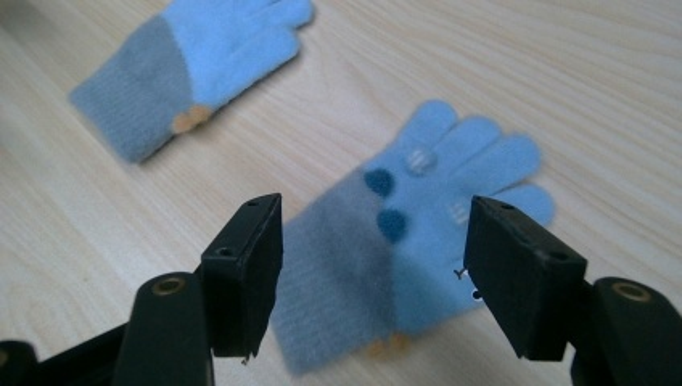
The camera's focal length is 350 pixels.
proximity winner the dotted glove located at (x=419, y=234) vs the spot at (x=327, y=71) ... dotted glove located at (x=419, y=234)
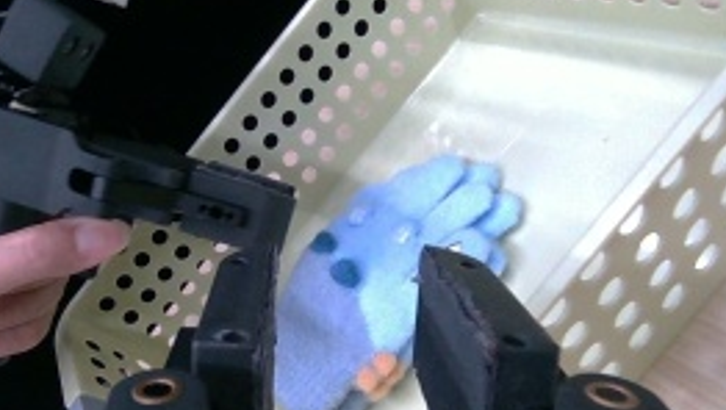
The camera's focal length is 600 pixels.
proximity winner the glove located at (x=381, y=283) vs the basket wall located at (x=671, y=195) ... basket wall
